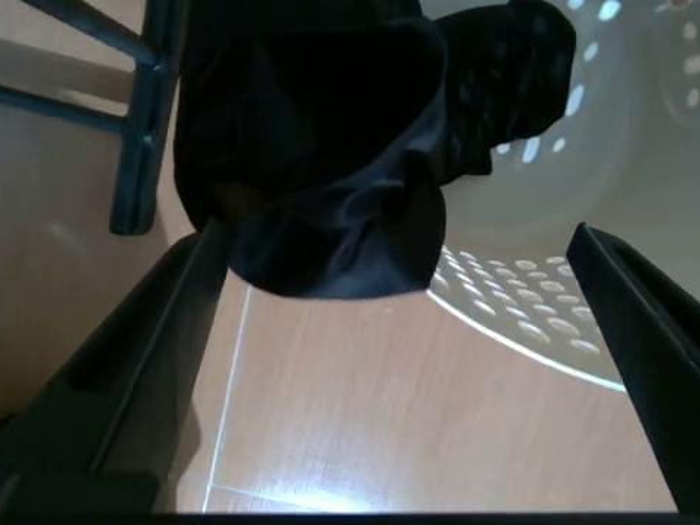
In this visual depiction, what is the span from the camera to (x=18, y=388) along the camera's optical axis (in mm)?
617

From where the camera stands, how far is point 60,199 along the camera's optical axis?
0.573 meters

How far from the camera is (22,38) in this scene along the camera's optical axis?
542mm

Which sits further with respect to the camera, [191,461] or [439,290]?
[191,461]

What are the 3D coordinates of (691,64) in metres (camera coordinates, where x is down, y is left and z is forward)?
(-0.190, -0.328, 0.441)

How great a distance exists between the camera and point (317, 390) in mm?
601

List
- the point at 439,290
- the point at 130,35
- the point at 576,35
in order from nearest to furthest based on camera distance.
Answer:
the point at 439,290 < the point at 130,35 < the point at 576,35

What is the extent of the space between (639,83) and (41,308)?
74.3 centimetres

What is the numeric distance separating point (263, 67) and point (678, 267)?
0.346m

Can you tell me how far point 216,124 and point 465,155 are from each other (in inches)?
13.38

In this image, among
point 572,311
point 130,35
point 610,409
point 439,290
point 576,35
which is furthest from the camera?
point 610,409

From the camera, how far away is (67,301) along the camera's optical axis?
0.594m

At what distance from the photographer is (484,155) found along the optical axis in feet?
1.742

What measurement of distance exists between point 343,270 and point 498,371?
1.366ft

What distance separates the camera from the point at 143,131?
0.523 meters

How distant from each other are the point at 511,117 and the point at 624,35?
14.1cm

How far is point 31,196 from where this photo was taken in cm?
57.4

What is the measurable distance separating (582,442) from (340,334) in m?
0.345

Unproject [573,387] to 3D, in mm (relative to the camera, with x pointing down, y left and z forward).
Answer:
(158, -283, 587)

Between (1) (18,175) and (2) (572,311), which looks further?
(1) (18,175)

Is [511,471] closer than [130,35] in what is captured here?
No

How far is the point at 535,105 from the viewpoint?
0.519 metres

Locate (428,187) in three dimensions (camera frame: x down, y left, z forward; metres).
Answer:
(-0.038, -0.040, 0.242)
